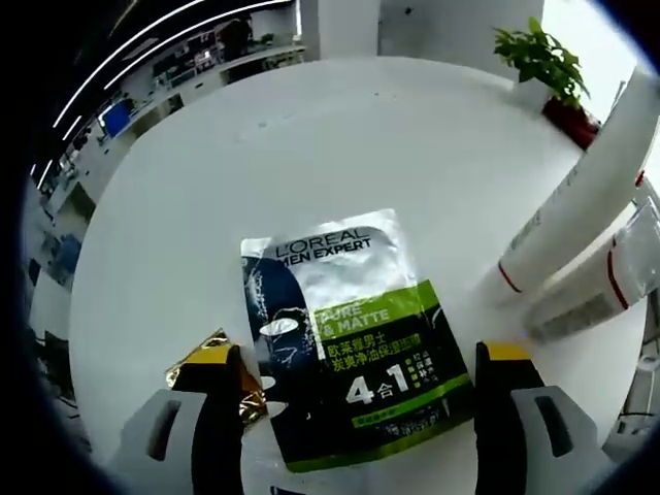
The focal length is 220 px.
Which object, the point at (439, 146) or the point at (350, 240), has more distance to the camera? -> point at (439, 146)
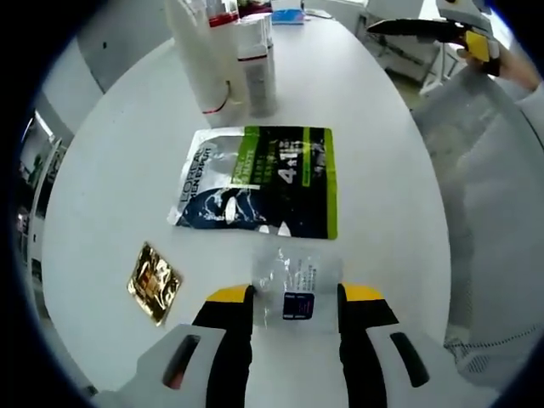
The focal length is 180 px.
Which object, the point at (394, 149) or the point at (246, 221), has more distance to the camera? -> point at (394, 149)
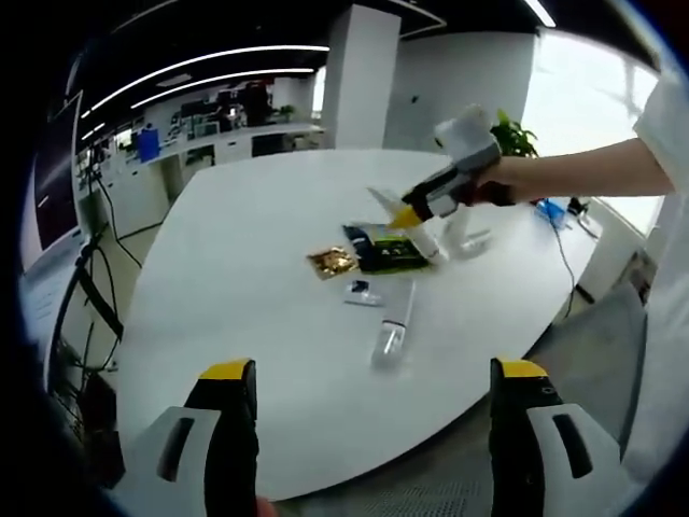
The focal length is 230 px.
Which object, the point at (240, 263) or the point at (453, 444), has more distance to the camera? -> point at (240, 263)
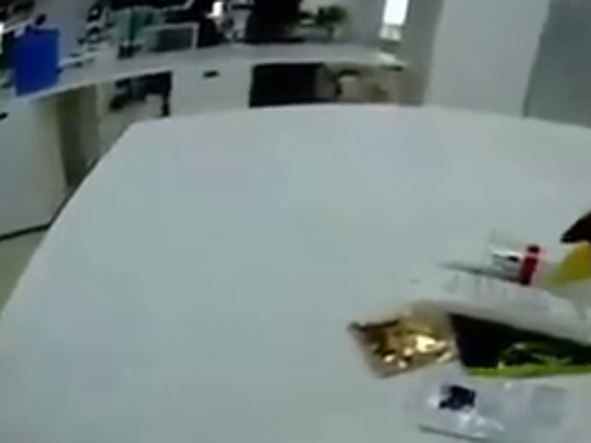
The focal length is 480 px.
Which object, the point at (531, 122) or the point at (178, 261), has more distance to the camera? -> point at (531, 122)
